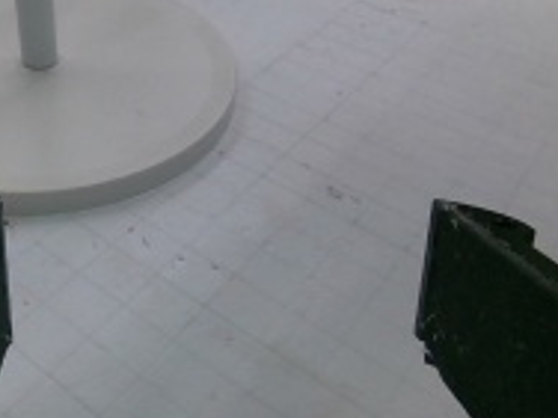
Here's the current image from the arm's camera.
Question: Judge whether the surface at <414, 161> lies more than 14 cm away from the camera.
Answer: yes

Question: How far does the surface at <322, 45> lie from the point of view of this shot? (in centimetres) Round it.
Answer: From the lens, the surface at <322, 45> is about 40 cm away.

Question: Checking: how far is the surface at <408, 232> from the surface at <414, 161>? (in centimetres) Round it.
Answer: The actual distance between the surface at <408, 232> and the surface at <414, 161> is close to 5 cm.

Question: Pick the nearer of the surface at <25, 333> and the surface at <488, 292>.
Answer: From the camera's viewpoint, the closer of the surface at <25, 333> and the surface at <488, 292> is the surface at <488, 292>.

Question: camera to the surface at <408, 232> distance pls
(in centimetres) Round it.
Answer: As far as I can tell, the surface at <408, 232> is 29 cm from the camera.

Question: depth check: the surface at <470, 300> vs the surface at <485, 161>, which is farther
Answer: Comparing how far the surface at <470, 300> and the surface at <485, 161> are from the camera, the farther is the surface at <485, 161>.

